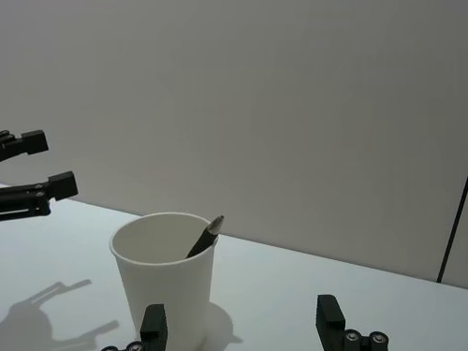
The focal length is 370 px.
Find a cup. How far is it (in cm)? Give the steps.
Position in the image: (151, 247)
Edge pixels: (152, 214), (195, 349)
Size in pixels = sqrt((195 - 152)^2 + (349 - 214)^2) = 142 px
Actual size: about 12.8 cm
Depth = focal length * actual size / size in pixels = 370 * 12.8 / 142 = 33.4 cm
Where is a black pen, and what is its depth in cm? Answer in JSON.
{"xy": [211, 231], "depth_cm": 28.4}
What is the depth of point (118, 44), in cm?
48.2
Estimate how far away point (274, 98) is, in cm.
42.8
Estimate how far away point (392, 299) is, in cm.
41.2
